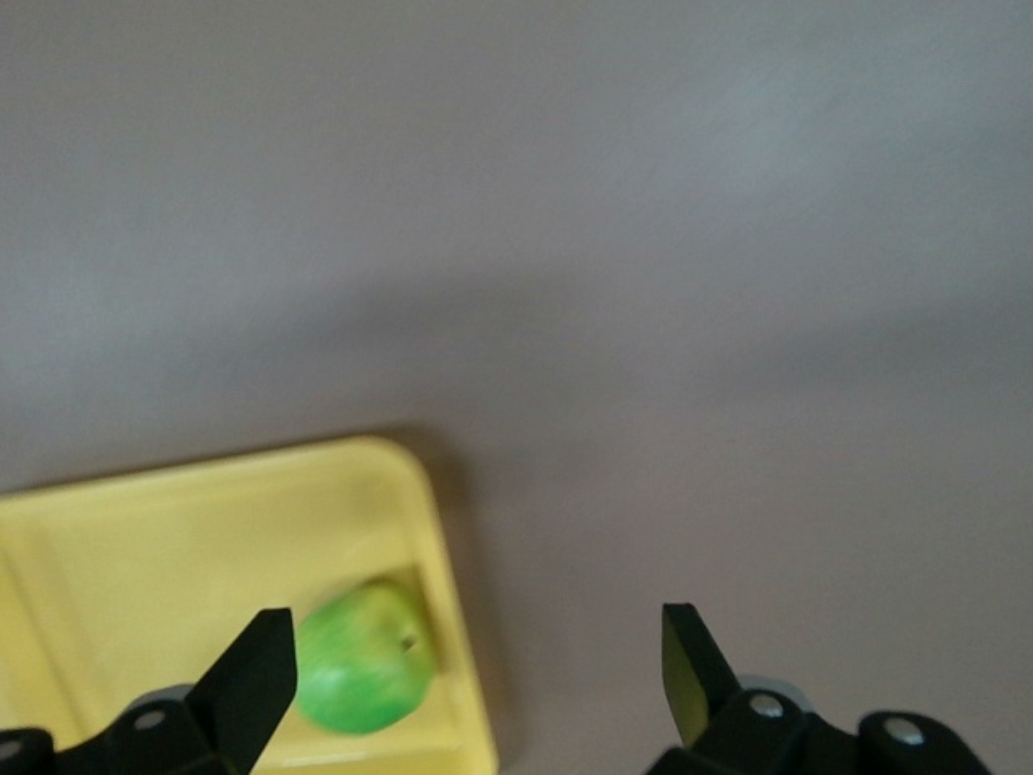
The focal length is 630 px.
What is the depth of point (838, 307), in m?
0.34
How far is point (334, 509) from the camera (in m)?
0.39
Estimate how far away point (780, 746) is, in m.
0.09
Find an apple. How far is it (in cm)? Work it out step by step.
Position in the image: (363, 659)
Opposite edges: (333, 597), (390, 726)
Span in the image = √((390 - 333)² + (726 - 597)²) = 141 px
Actual span ≈ 7.9 cm
Distance = focal length · actual span / span in the image = 630 · 7.9 / 141 = 35.3 cm
